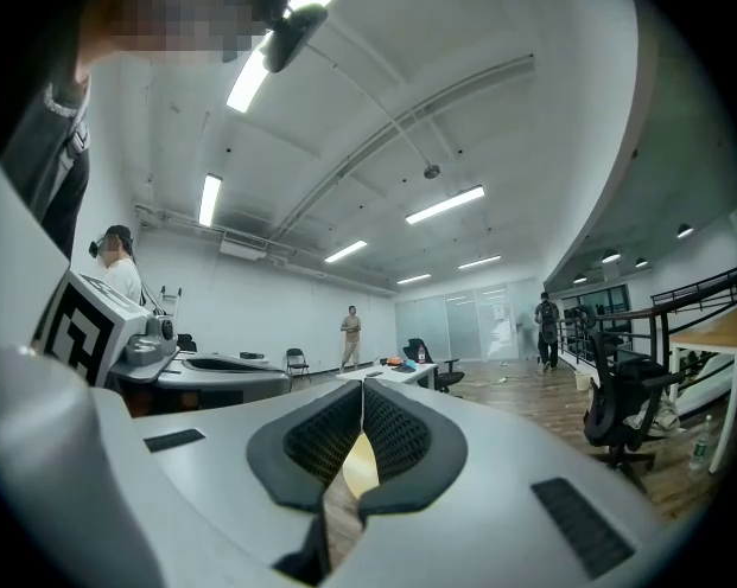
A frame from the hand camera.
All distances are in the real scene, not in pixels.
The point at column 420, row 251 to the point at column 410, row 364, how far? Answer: 487.6 centimetres
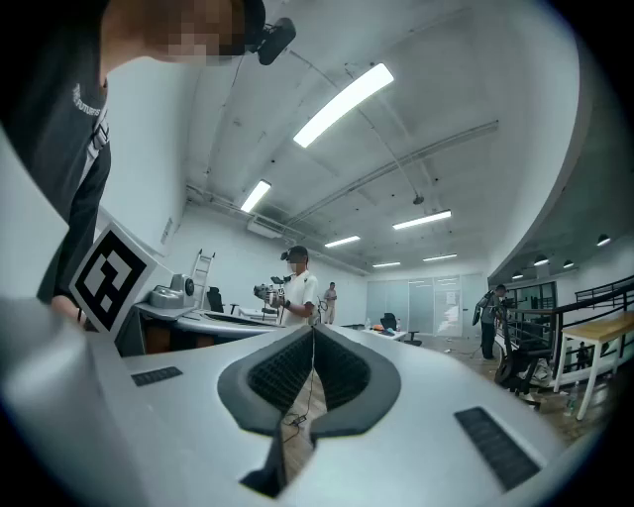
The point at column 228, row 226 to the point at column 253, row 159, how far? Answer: 230.3 centimetres
